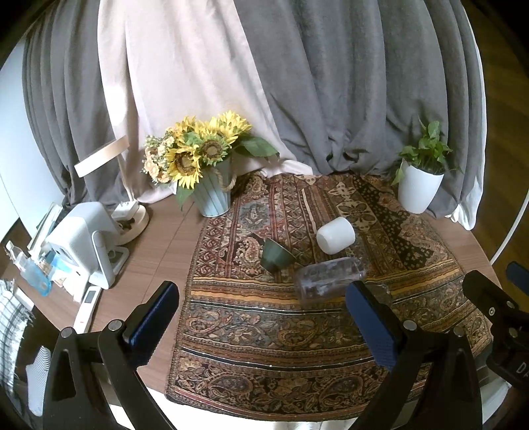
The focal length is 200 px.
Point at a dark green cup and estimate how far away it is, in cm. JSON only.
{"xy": [276, 255], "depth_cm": 37.4}
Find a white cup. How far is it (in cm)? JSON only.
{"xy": [336, 236], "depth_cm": 39.4}
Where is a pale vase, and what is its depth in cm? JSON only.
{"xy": [211, 192], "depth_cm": 50.5}
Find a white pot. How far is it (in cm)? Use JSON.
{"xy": [418, 188], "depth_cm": 43.3}
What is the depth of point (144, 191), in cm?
68.6
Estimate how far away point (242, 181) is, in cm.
65.8
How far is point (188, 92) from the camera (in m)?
0.449
